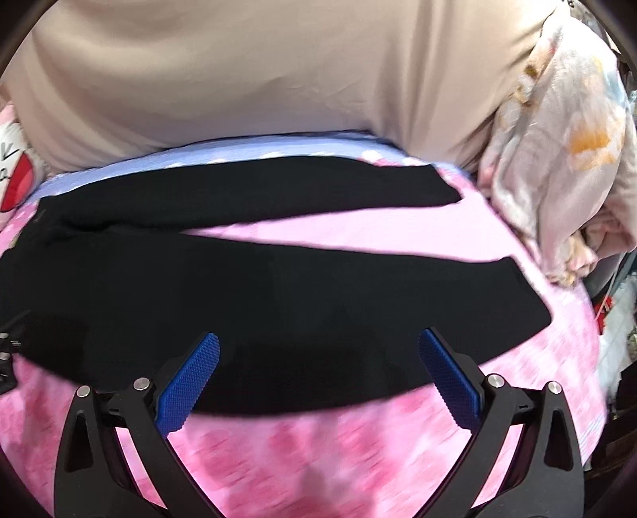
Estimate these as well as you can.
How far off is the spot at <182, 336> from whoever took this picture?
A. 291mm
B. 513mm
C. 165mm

C

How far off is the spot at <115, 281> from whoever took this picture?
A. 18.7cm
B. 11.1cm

A

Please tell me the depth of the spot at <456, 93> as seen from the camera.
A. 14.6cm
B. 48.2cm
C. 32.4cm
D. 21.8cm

C

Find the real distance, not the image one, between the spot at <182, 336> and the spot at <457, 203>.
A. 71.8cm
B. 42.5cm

B

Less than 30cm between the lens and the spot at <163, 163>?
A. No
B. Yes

A

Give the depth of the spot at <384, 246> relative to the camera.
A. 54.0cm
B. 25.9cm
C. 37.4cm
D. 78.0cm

B

